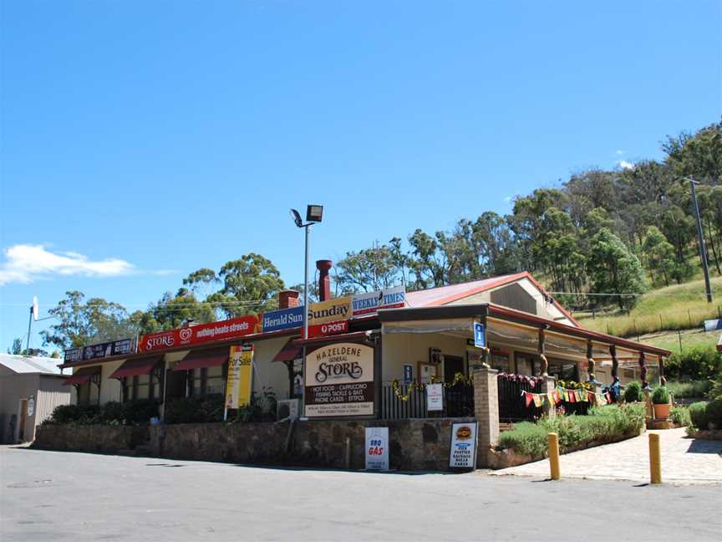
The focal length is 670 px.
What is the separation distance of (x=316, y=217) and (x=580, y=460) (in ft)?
32.0

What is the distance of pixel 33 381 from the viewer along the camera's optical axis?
33.1 m

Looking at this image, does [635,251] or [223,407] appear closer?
[223,407]

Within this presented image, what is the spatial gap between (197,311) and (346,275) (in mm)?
15987

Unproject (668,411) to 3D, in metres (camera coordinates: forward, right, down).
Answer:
(22.19, 10.15, 4.62)

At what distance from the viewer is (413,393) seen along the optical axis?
55.0ft

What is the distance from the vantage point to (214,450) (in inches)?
822

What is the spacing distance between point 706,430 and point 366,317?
31.4 feet

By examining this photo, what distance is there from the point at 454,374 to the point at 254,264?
50.5 metres

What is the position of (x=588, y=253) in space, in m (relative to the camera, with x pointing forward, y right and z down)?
(72.06, 24.39, -1.92)

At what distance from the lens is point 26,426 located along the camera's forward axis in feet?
109

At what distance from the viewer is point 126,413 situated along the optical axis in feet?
84.4

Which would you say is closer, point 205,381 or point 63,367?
point 205,381

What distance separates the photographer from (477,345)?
15.4m

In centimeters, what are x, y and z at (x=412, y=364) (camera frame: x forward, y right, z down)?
(1912, 146, 265)

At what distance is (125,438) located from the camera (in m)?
24.6

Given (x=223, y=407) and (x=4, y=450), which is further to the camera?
(x=4, y=450)

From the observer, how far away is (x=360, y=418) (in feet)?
56.7

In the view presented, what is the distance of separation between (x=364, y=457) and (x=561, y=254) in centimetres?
5972

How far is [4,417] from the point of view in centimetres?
3441

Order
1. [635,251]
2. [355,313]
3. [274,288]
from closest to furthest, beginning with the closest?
1. [355,313]
2. [274,288]
3. [635,251]

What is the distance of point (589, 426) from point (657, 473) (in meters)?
6.18

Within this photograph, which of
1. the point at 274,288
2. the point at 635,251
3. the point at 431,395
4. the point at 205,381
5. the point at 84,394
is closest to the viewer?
the point at 431,395
